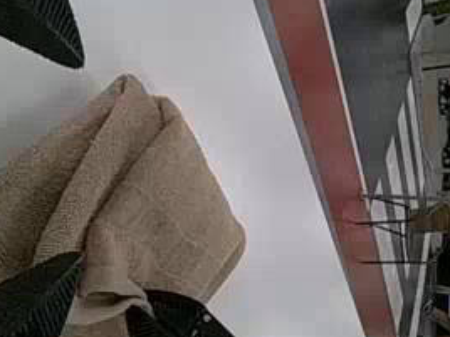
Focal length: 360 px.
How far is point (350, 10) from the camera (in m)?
3.365
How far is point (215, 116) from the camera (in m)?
0.388
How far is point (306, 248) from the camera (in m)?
0.565
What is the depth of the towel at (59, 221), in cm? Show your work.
Actual size ≈ 12.3 cm
Edge pixels: (13, 160), (127, 310)
Size in pixels = √((127 − 13)² + (310 − 160)²) = 188 px
Distance from the camera = focal length × actual size / size in pixels = 360 × 12.3 / 188 = 23.6 cm
